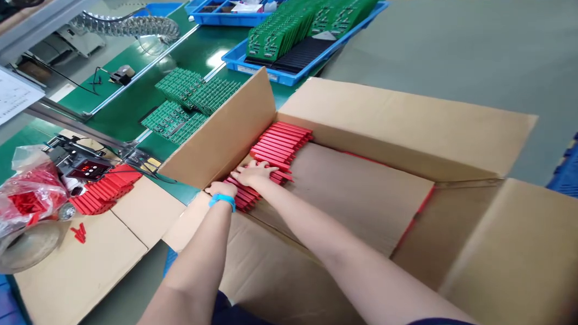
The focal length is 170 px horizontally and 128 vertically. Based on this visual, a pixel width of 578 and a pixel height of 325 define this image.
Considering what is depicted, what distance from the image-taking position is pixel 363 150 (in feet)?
2.042

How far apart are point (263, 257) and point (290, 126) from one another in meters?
0.471

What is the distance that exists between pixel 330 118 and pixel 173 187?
1.917 ft

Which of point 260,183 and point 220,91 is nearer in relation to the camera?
point 260,183

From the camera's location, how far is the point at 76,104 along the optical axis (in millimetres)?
534

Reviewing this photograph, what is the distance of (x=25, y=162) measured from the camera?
32.3cm

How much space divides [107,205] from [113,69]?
122.9 cm

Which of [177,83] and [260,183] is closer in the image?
[260,183]

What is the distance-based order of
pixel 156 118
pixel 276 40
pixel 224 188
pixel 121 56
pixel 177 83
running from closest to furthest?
pixel 224 188 < pixel 156 118 < pixel 177 83 < pixel 276 40 < pixel 121 56

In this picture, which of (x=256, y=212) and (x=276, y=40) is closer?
(x=256, y=212)

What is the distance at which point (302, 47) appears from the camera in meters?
0.766

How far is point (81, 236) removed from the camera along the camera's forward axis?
378 mm

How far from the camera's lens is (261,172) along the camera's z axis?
476 mm

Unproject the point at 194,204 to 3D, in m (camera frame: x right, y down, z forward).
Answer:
(-0.236, 0.160, 0.430)

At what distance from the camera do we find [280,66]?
724mm

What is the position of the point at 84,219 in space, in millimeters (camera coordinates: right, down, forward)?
(-700, 306, 400)

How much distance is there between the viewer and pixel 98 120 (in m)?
0.593

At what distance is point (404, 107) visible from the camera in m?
0.631

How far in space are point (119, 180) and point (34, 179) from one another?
13.98 inches

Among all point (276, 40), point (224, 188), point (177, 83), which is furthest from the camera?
point (276, 40)

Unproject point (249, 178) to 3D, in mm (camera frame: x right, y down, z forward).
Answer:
(-91, 55, 448)

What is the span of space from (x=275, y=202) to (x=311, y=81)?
50.7cm

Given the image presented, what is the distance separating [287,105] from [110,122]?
101.5cm
